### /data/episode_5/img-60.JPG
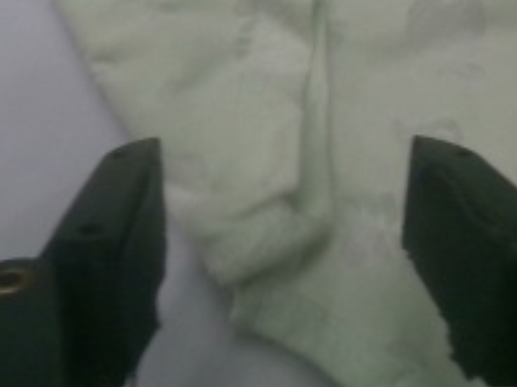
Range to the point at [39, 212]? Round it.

14 centimeters

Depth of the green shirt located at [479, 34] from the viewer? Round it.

16 centimeters

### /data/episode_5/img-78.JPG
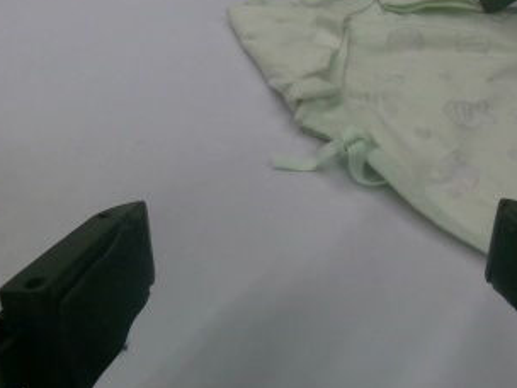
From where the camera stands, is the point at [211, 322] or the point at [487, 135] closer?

the point at [211, 322]

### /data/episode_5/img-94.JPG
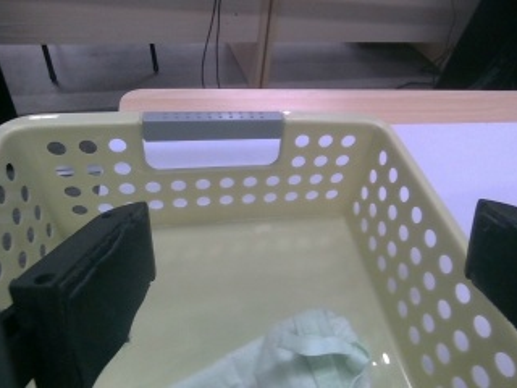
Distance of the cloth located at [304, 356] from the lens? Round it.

16 centimeters

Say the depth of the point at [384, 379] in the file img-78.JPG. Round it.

12 centimeters

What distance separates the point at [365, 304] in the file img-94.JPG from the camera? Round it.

22 centimeters

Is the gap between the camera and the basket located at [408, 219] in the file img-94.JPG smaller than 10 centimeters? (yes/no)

no

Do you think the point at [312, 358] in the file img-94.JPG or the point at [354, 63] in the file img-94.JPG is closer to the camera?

the point at [312, 358] in the file img-94.JPG

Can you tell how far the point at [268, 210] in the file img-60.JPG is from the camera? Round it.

12 centimeters

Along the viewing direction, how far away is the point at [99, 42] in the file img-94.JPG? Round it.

124 centimeters

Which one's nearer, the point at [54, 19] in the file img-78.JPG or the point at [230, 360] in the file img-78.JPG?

the point at [230, 360] in the file img-78.JPG

